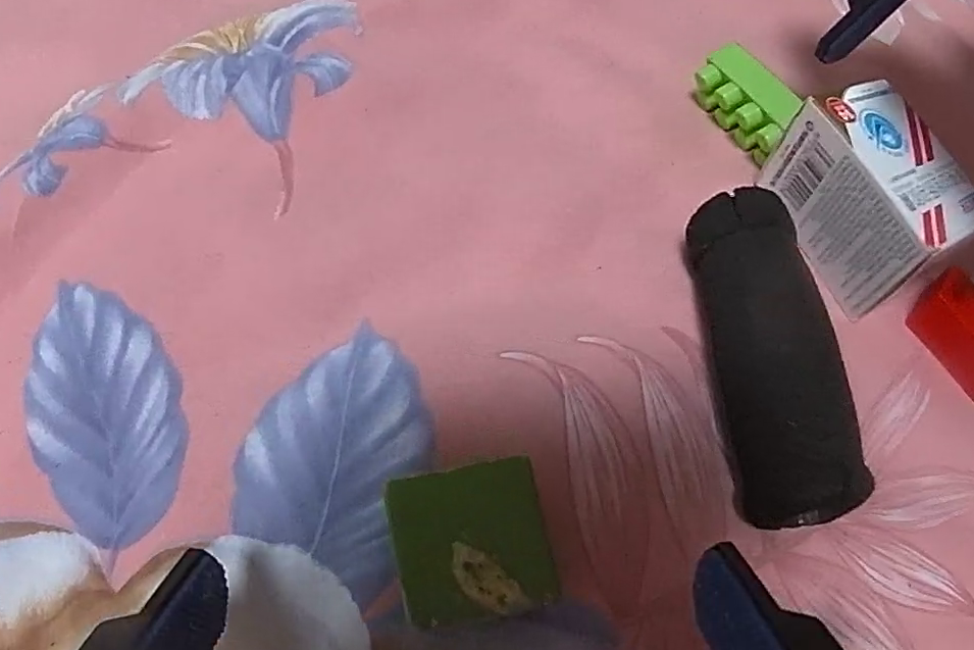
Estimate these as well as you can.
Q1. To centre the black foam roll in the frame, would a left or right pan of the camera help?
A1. Right.

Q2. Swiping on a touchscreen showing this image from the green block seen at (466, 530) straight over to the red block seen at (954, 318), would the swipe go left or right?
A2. Right.

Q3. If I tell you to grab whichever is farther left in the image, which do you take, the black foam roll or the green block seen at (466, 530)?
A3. The green block.

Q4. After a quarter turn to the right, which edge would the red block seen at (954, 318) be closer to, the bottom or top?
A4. Bottom.

